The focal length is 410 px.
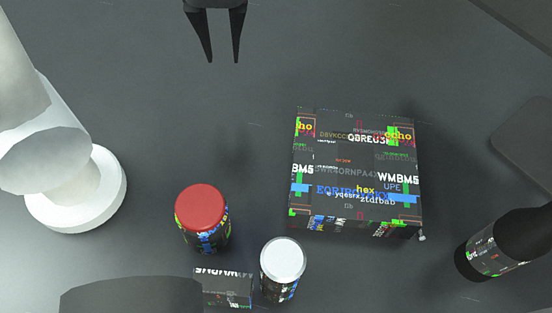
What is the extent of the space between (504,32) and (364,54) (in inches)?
12.10

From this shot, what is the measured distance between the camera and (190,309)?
261mm

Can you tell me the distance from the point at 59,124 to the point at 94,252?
0.762ft

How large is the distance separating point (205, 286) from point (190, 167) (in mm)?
227

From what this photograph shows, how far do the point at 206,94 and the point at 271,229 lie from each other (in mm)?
277

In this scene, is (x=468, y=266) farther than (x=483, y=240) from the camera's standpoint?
Yes

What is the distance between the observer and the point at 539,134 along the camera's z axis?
714 mm

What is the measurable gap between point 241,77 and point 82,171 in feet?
1.085

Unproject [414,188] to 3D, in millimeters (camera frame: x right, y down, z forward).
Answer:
(203, 46, 598)

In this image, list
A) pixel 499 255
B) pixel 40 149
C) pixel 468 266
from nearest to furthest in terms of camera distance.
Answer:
1. pixel 40 149
2. pixel 499 255
3. pixel 468 266

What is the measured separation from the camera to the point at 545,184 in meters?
0.667

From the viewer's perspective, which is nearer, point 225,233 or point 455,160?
point 225,233

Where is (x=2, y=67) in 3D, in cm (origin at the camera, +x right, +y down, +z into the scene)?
(-24.6, -8.0, 36.9)

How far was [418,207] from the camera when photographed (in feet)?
1.916

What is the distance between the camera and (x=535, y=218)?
452 millimetres

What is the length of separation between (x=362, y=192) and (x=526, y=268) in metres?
0.273

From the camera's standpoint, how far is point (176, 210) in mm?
515

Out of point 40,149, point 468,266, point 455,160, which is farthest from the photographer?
point 455,160

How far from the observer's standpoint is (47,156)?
0.457 m

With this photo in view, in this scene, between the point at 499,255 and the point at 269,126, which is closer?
the point at 499,255

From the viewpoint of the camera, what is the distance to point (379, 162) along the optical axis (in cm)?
61.6

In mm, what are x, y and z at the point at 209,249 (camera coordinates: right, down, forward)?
(-93, 129, 573)

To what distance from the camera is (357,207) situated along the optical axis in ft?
1.903
